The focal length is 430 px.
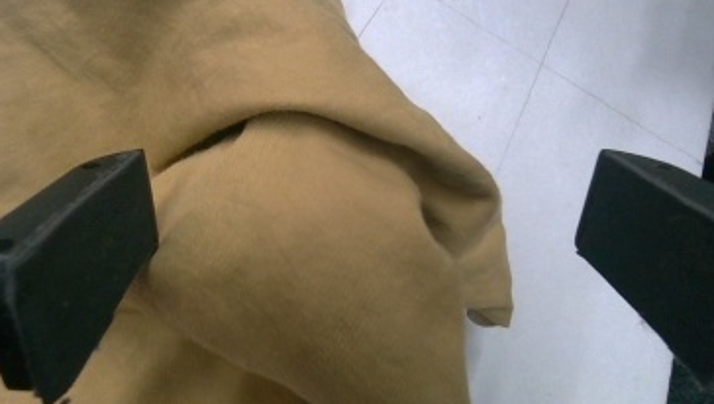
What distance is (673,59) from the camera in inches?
10.67

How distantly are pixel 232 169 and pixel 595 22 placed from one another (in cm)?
26.6

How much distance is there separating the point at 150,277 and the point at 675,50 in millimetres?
327

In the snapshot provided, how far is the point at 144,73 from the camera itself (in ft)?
0.382

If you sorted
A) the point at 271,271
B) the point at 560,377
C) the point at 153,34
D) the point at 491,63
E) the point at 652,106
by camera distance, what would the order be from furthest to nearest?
the point at 652,106 → the point at 491,63 → the point at 560,377 → the point at 153,34 → the point at 271,271

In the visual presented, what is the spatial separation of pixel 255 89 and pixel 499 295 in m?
0.100

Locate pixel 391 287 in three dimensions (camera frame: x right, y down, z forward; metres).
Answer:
(0.006, 0.016, 0.080)

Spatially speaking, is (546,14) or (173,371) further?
(546,14)

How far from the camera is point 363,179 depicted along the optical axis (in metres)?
0.085

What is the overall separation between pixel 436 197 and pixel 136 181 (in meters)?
0.069

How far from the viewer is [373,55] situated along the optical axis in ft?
0.698

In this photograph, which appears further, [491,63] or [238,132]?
[491,63]

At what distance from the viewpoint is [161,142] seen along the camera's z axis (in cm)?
10.7

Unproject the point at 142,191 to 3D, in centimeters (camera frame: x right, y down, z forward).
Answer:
(-3.8, -0.2, 7.3)

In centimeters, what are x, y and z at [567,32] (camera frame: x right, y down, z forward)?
(12.4, -10.0, 25.5)

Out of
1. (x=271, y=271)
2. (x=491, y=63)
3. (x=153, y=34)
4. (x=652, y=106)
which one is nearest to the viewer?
(x=271, y=271)

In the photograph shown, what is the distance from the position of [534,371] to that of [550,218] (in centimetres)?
7.2

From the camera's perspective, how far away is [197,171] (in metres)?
0.090

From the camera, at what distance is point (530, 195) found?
0.211 m

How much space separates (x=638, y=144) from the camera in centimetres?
24.1

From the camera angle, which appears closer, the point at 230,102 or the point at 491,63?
the point at 230,102

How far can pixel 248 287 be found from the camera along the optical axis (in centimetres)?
8.2
